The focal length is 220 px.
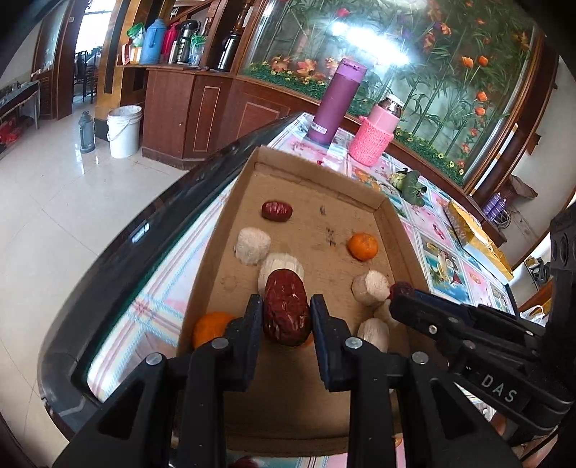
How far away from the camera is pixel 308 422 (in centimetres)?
11.1

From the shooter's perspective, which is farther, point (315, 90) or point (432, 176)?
point (432, 176)

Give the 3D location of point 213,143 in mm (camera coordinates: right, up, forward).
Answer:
(-524, 709, 1406)

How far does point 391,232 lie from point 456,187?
4.720ft

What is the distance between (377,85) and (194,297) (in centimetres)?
147.6

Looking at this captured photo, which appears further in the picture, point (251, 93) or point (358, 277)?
point (251, 93)

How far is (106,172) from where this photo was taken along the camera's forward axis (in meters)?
1.151

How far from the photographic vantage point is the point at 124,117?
1078mm

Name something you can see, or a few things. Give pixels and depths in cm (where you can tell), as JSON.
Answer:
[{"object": "glass panel", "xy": [359, 39]}, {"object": "wrinkled dark-red date", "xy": [286, 313], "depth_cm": 10.2}]

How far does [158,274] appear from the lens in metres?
0.148

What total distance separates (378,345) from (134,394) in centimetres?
15.3

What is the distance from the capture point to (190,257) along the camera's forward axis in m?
0.171

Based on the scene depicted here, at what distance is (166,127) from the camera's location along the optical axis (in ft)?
3.957

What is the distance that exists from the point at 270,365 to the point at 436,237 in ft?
1.348

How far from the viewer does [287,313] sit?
10.2 cm

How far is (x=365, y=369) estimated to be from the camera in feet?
0.202

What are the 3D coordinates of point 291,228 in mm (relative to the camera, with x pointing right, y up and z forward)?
(4, 15, 232)

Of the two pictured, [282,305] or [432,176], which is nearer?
[282,305]
